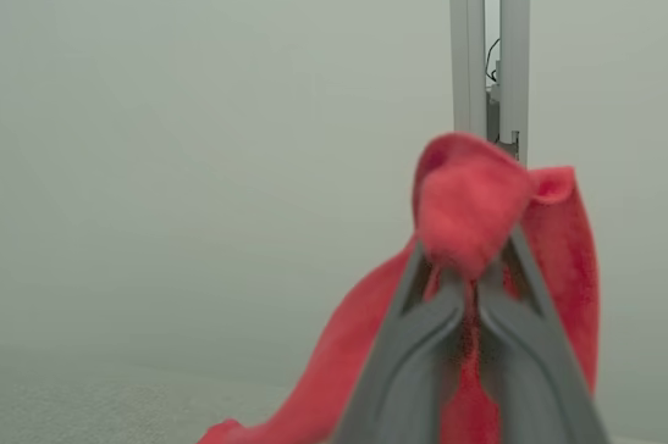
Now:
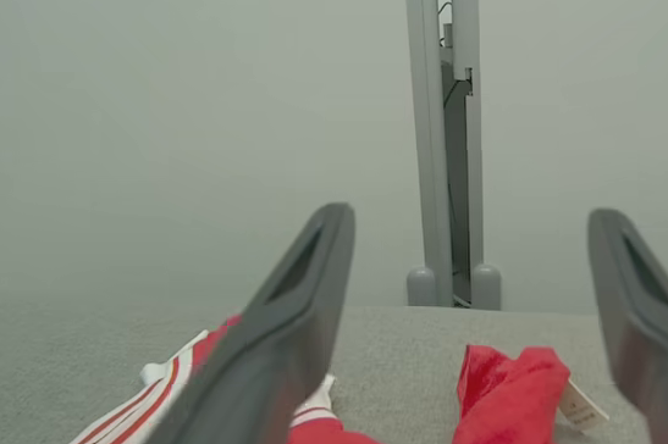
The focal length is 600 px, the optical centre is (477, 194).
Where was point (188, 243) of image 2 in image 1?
[225, 280]
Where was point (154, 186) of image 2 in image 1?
[191, 222]
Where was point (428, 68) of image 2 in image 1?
[470, 115]
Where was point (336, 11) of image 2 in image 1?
[375, 53]
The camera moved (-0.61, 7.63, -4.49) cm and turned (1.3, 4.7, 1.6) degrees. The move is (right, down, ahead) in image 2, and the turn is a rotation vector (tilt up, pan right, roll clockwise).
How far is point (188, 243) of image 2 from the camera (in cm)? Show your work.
In image 1: (225, 280)
Lens distortion: small
Without the rotation = (225, 280) rotated by (-1.3, -4.7, -1.6) degrees = (167, 306)
Disparity in y = 306 − 243 = 63 px
Pixels from centre = 306 − 194 = 112 px
Depth = (focal length × move down − pixels from centre × move ahead) ÷ disparity = (600 × 7.63 − 112 × (-4.49)) ÷ 63 = (4578 − (-502.88)) ÷ 63 = 5080.88 ÷ 63 = 80.6 cm
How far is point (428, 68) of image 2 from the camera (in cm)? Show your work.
In image 1: (470, 115)
Lens distortion: small
Without the rotation = (470, 115) rotated by (-1.3, -4.7, -1.6) degrees = (419, 129)
Disparity in y = 129 − 68 = 61 px
Pixels from centre = 129 − 194 = -65 px
Depth = (focal length × move down − pixels from centre × move ahead) ÷ disparity = (600 × 7.63 − (-65) × (-4.49)) ÷ 61 = (4578 − 291.85) ÷ 61 = 4286.15 ÷ 61 = 70.3 cm
